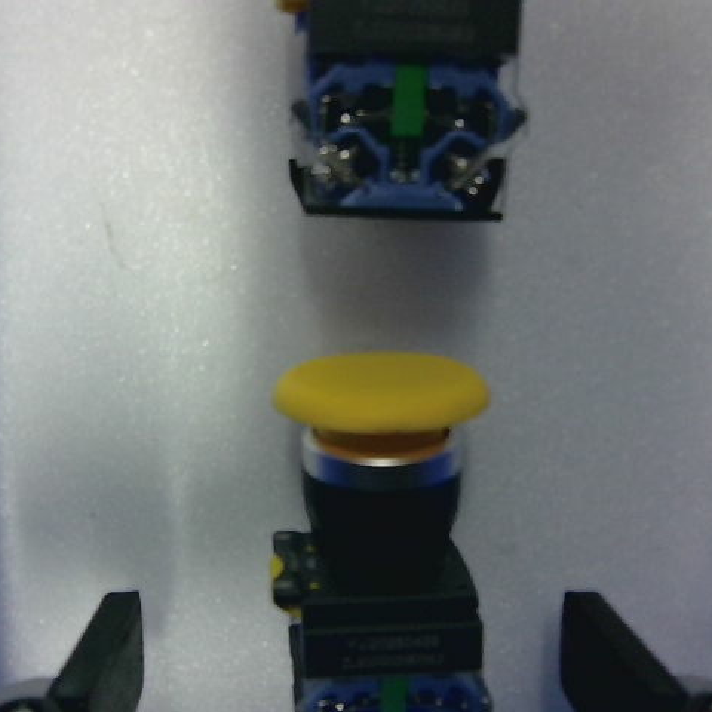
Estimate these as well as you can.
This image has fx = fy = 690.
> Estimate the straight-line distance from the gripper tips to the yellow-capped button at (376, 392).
roughly 0.063 m
